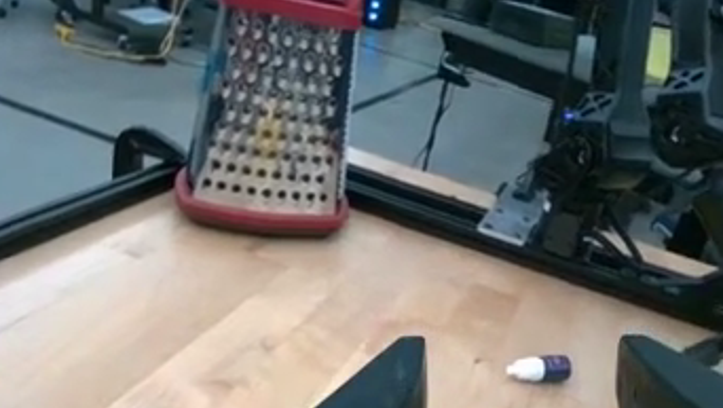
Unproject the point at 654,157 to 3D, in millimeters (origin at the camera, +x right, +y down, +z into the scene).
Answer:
(262, -42, 586)

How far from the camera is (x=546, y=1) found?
109.8cm

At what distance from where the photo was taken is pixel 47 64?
12.919 ft

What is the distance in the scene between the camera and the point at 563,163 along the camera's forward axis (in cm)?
63.3

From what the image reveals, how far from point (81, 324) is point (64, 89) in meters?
3.457

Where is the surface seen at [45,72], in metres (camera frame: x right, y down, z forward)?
(-1.606, -0.668, 3.814)

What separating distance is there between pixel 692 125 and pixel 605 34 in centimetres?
14.4

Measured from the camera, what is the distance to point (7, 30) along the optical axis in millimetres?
4384

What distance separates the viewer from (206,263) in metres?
0.566

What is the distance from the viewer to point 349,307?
540 millimetres

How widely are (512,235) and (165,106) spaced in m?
3.261

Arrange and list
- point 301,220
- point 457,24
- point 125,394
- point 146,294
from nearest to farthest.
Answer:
point 125,394 → point 146,294 → point 301,220 → point 457,24

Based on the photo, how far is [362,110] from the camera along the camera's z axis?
4128 mm

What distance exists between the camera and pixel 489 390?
1.529ft

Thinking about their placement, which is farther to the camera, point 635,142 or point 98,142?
point 98,142

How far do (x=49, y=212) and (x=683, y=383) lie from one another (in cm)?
56.2

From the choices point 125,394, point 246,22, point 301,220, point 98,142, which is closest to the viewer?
point 125,394

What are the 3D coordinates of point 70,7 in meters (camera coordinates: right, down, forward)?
(-1.757, -1.200, 4.542)

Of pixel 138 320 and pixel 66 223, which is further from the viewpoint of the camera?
pixel 66 223

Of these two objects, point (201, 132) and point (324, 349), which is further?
point (201, 132)

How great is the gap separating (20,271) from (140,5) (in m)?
4.634

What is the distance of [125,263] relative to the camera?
0.545 m

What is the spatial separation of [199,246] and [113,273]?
7.9cm
